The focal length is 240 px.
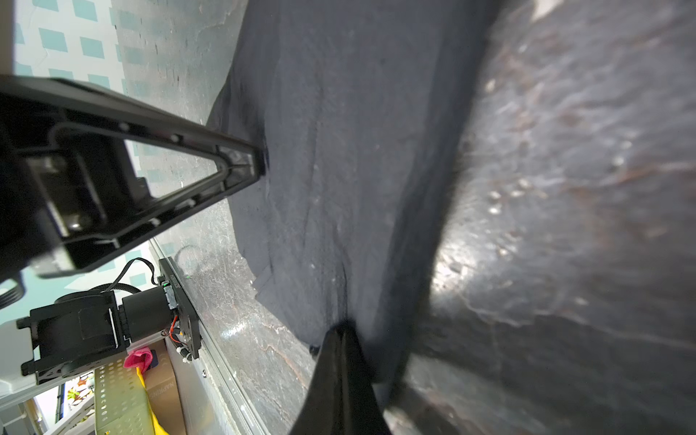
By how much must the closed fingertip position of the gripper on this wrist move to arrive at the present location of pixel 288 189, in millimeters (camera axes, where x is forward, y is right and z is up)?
(11, -22, 58)

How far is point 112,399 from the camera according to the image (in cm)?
53.6

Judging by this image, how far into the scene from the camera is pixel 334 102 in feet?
0.233

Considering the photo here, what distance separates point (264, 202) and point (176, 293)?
337 millimetres

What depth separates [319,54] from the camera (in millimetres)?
72

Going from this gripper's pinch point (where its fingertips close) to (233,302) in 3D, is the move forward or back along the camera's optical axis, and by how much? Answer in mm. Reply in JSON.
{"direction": "forward", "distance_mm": 106}

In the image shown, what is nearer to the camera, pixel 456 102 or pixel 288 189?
pixel 456 102

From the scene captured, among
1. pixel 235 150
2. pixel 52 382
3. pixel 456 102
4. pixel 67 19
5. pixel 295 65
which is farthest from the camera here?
pixel 67 19

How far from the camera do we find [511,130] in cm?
5.0

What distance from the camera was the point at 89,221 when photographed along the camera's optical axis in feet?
0.310

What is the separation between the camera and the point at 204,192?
107 mm

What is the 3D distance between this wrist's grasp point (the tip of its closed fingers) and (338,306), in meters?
0.015

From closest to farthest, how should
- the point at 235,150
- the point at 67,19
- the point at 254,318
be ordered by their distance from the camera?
the point at 235,150, the point at 254,318, the point at 67,19

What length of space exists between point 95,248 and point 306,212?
0.277ft

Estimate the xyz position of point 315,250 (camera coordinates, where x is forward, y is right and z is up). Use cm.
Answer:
(9.9, -1.1, -1.6)

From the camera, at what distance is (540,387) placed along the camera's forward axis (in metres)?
0.054

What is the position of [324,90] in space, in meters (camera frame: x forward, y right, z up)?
(0.074, -0.005, 0.033)

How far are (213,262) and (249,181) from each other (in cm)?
15.1

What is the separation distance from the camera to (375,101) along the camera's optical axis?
2.45 inches

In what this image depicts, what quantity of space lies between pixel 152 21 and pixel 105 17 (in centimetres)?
40.6

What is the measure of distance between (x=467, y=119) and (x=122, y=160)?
0.135 metres

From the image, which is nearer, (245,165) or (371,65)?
(371,65)

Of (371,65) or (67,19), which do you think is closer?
(371,65)

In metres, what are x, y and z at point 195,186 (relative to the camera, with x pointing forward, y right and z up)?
(0.107, -0.064, 0.009)

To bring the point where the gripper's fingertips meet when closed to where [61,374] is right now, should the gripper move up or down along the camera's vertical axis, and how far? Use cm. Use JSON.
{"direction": "down", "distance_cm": 12.3}

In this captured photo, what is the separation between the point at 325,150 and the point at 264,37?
57mm

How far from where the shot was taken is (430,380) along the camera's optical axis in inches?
2.93
